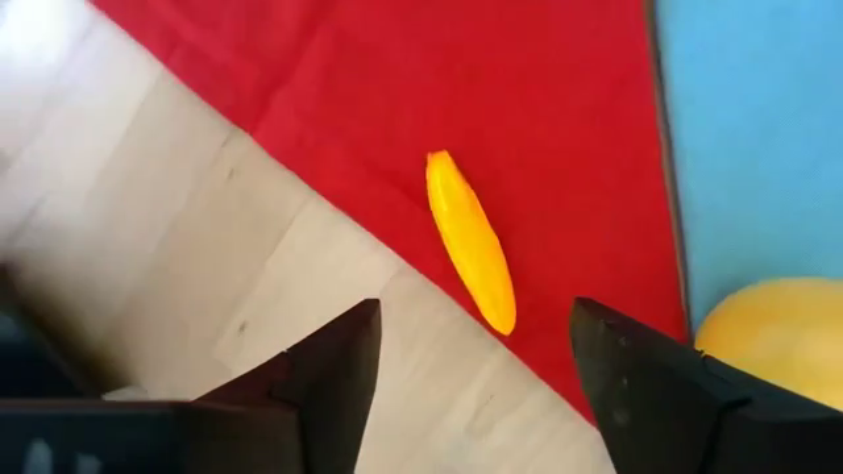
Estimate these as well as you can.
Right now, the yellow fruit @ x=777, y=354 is 3.2 inches from the gripper tips.
